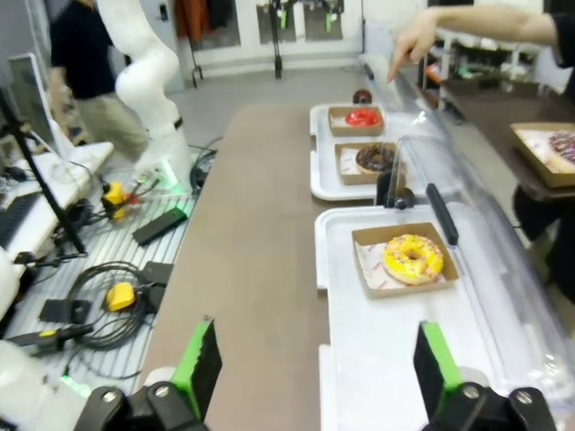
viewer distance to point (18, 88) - 101.9 cm
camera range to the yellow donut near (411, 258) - 53.8 cm
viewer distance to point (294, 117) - 103.9 cm
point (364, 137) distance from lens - 89.8 cm
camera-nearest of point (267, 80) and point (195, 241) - point (195, 241)
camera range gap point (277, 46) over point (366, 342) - 338.2 cm
